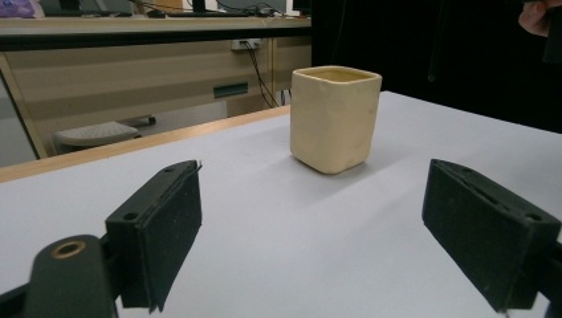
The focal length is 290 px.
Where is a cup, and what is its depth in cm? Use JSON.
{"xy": [334, 90], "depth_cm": 28.5}
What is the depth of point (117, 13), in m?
1.362
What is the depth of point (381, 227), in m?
0.260
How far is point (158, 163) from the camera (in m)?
0.358
